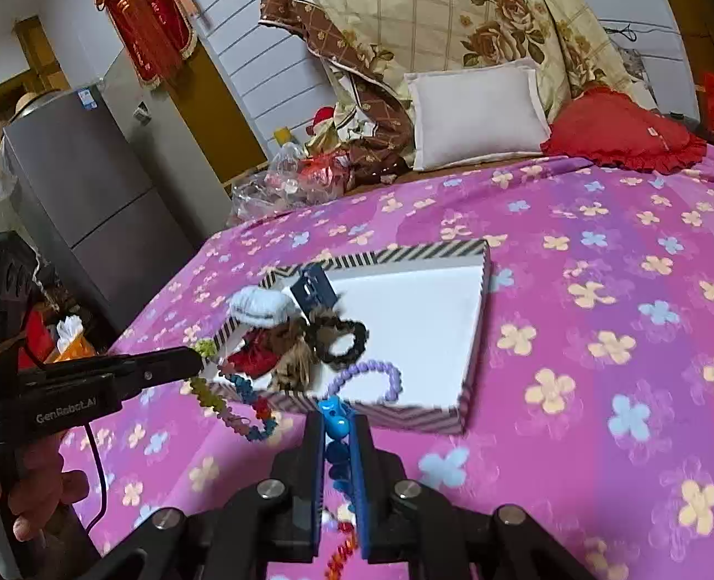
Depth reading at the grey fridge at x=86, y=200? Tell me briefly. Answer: Maybe 42.4 inches.
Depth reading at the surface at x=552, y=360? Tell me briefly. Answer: Maybe 9.4 inches.
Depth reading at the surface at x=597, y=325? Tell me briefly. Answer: Maybe 9.7 inches.
